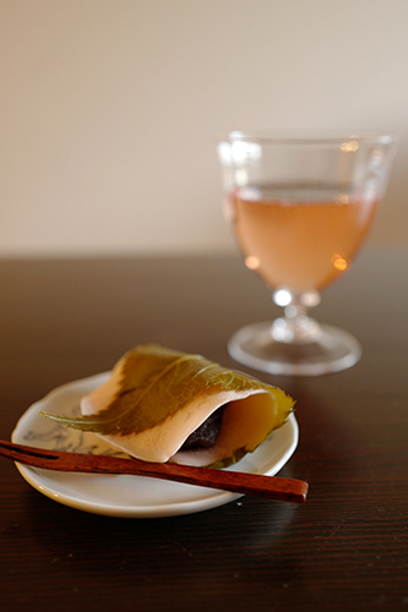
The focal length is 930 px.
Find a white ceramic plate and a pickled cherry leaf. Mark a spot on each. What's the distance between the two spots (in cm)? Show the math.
White ceramic plate: pixel (120, 485), depth ≈ 35.1 cm
Pickled cherry leaf: pixel (166, 391), depth ≈ 38.7 cm
Gap across the image ≈ 3.6 cm
Depth gap = 38.7 - 35.1 = 3.6 cm
Total distance = √(gap across the image² + depth gap²) = √(3.6² + 3.6²) = 5.1 cm
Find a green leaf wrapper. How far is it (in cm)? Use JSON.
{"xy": [179, 408], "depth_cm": 37.2}
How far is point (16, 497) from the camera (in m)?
0.36
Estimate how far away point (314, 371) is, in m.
0.50
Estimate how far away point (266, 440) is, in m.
0.38
